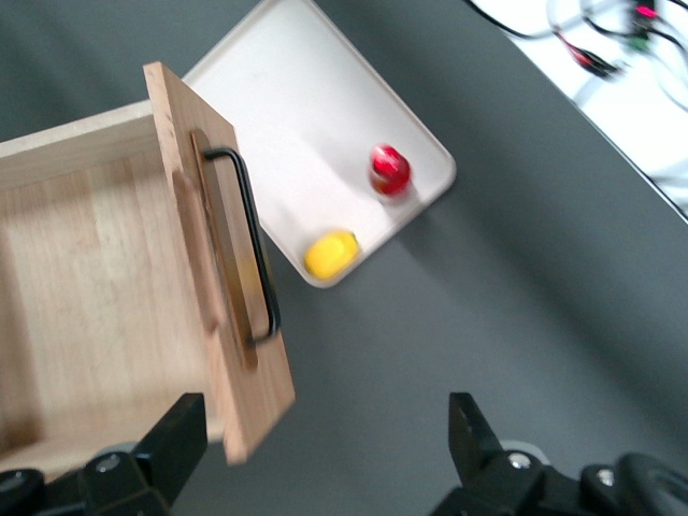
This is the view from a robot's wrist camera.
Q1. Straight-line distance, the spot at (x=233, y=418) to the spot at (x=154, y=482) (meters)?
A1. 0.15 m

Q2. What's the length of the vector from the spot at (x=399, y=144) to the spot at (x=483, y=500) (meters)?
A2. 0.56 m

Q3. what's the gap in depth from the spot at (x=273, y=388) to the spot at (x=427, y=496)
(Unit: meters)
A3. 0.26 m

Q4. The spot at (x=221, y=289) is how far from the camera (meters)?
A4. 0.27 m

Q5. How far from the camera would you say the spot at (x=154, y=482) is (meters)?
A5. 0.10 m

Q6. Along the viewing direction, how far away is the spot at (x=483, y=500) (meters)?
A6. 0.08 m

